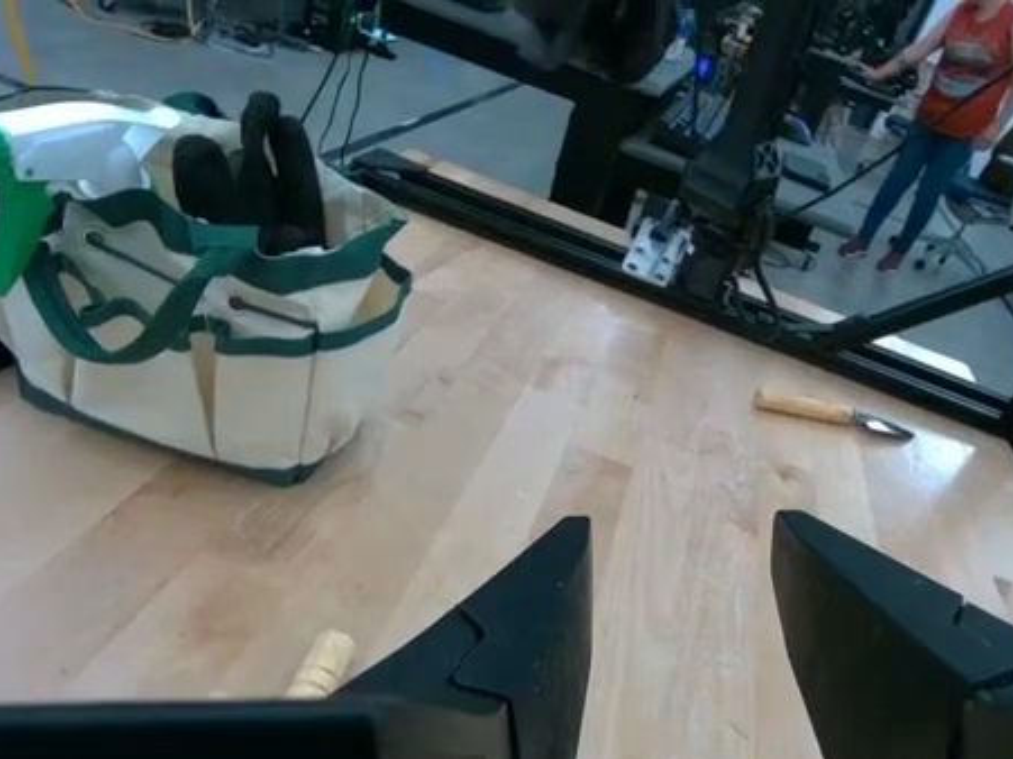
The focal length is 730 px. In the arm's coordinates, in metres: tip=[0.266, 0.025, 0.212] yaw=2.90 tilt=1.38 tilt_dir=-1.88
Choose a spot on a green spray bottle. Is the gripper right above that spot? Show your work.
Green spray bottle: at (21, 153)
Going straight down, the gripper lands: below the picture
Error right in the picture ≈ -0.223 m
Error up in the picture ≈ 0.193 m
Picture right, in the arm's axes = (cos(yaw), sin(yaw)) = (cos(2.90), sin(2.90)) = (-0.971, 0.239)
Picture up, in the arm's axes = (-sin(yaw), cos(yaw)) = (-0.239, -0.971)
Move = error right · picture right + error up · picture up = -0.223 · (-0.971, 0.239) + 0.193 · (-0.239, -0.971) = (0.170, -0.241) m
Target = tip + move = (0.266, 0.025) + (0.170, -0.241) = (0.436, -0.216) m
Distance to move = √(0.170² + (-0.241)²) = 0.295 m
Lined up (within 0.02 m)? 0.295 ≥ 0.02, so no
